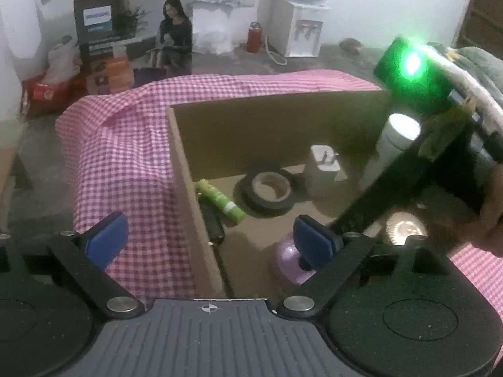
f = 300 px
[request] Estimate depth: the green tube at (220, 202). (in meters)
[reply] Estimated at 0.325 meters.
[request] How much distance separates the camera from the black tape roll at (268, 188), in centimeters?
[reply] Its depth is about 35.5 centimeters.
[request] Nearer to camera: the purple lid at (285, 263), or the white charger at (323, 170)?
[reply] The purple lid is nearer.
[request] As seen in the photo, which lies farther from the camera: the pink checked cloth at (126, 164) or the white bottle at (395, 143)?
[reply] The pink checked cloth is farther.
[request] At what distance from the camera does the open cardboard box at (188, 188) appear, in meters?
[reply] Roughly 0.208 meters.
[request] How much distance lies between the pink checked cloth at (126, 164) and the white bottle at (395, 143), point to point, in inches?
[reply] Roughly 12.4 inches in a straight line.
